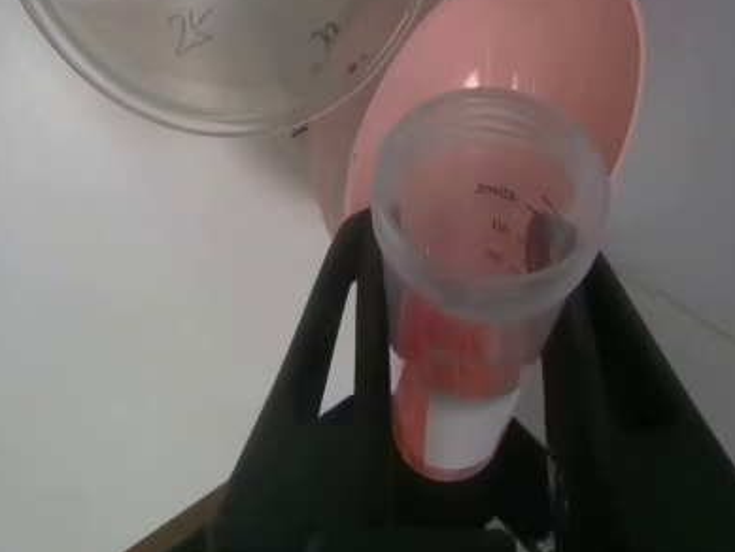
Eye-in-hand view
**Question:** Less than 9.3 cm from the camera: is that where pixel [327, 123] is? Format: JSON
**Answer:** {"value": false}

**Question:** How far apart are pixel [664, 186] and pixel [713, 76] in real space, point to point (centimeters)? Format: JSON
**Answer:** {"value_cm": 7.9}

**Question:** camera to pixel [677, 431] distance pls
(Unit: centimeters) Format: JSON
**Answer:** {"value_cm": 7.5}

